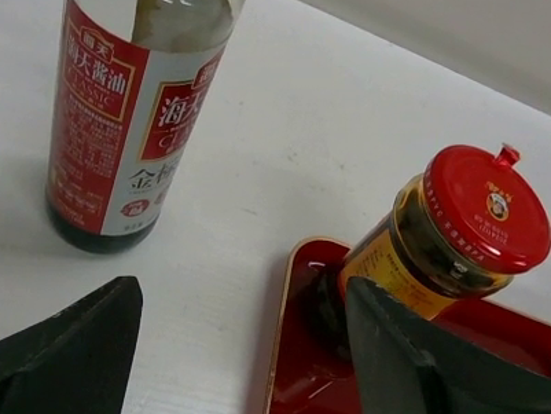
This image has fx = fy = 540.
**Question:** Length of the straight line joining the tall slim bottle located at (138, 98) and the red-capped jar located at (454, 235), in m?
**Answer:** 0.139

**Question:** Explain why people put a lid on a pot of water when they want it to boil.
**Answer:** A lid traps heat and steam, so the water boils faster.

**Question:** Which one is closer up, point (353, 14) or the red-capped jar located at (454, 235)?
**Answer:** red-capped jar located at (454, 235)

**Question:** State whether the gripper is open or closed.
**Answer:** The gripper is open.

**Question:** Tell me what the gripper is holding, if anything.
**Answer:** Nothing that can be seen.

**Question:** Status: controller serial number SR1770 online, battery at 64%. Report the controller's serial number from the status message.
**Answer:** The controller's serial number is SR1770.

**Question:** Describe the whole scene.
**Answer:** A glass bottle with a red and white label stands on a white surface at the upper left. On the right, a jar with a red lid and a yellow label leans in a red tray. Two dark gripper fingers reach in from the bottom of the view.

**Question:** Tell me the distance between the camera and point (421, 156). Report lengths in m.
**Answer:** 0.472

